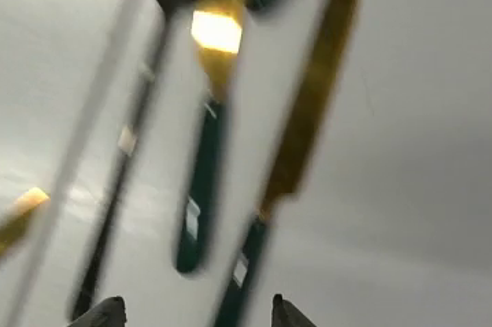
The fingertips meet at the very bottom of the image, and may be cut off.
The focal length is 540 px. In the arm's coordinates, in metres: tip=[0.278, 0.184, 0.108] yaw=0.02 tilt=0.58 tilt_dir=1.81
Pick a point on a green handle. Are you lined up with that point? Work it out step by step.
Green handle: pixel (239, 275)
Spot straight below the gripper: (237, 218)
Gap right in the image ≈ 0.001 m
Gap up in the image ≈ -0.028 m
Image right, in the arm's axes = (cos(yaw), sin(yaw)) = (cos(0.02), sin(0.02)) = (1.000, 0.020)
Image up, in the arm's axes = (-sin(yaw), cos(yaw)) = (-0.020, 1.000)
Move = gap right × image right + gap up × image up = 0.001 × (1.000, 0.020) + (-0.028) × (-0.020, 1.000) = (0.002, -0.028) m
Goal = tip + move = (0.278, 0.184) + (0.002, -0.028) = (0.280, 0.156) m
Distance to move = √(0.002² + (-0.028)²) = 0.028 m
Lined up (within 0.02 m)? 0.028 ≥ 0.02, so no
